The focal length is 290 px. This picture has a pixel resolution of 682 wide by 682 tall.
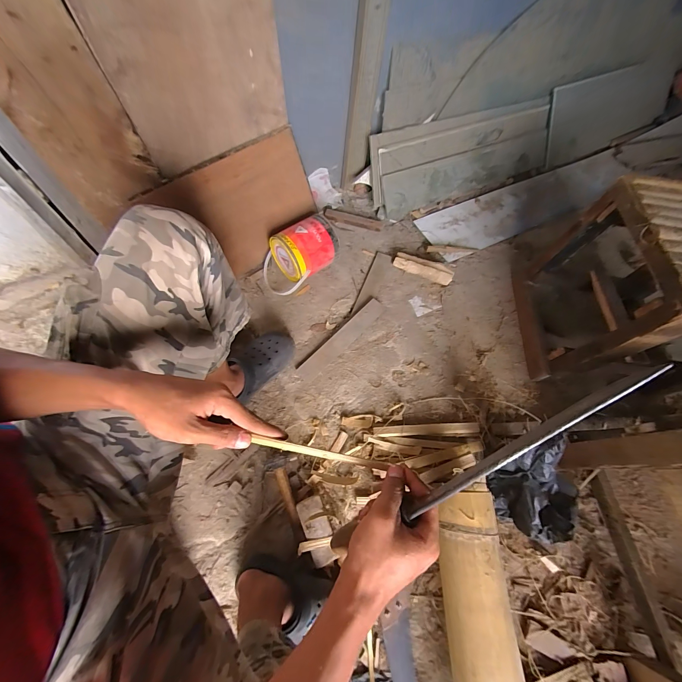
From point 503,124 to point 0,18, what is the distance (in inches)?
55.52

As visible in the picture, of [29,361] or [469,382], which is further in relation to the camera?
[469,382]

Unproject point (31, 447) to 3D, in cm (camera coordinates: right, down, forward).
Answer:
(-36.9, 12.7, 34.4)

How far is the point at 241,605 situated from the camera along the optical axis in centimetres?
53.1

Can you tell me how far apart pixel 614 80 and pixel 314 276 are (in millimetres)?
1648

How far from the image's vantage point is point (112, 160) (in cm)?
60.2

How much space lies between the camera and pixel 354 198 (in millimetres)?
1104

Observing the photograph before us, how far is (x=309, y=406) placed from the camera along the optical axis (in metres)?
0.761

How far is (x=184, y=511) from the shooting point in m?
0.668

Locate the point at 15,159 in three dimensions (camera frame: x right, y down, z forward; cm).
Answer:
(-73.4, -41.0, 64.9)

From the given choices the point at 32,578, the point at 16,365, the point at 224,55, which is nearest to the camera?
the point at 32,578

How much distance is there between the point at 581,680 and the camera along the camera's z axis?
0.547 meters

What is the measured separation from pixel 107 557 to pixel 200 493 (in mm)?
385

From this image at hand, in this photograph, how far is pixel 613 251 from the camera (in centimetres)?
115.4

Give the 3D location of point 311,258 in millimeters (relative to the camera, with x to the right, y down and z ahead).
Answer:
(-86, -239, 838)

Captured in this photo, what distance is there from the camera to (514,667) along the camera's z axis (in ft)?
1.525

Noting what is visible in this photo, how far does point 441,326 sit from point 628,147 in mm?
1509

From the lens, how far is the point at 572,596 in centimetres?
61.8

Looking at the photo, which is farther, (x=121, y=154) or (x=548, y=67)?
(x=548, y=67)

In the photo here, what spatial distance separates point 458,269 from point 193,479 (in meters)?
1.017

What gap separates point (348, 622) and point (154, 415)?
248mm

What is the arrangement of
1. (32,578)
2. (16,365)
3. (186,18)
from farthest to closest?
(186,18)
(16,365)
(32,578)

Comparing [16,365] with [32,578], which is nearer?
[32,578]
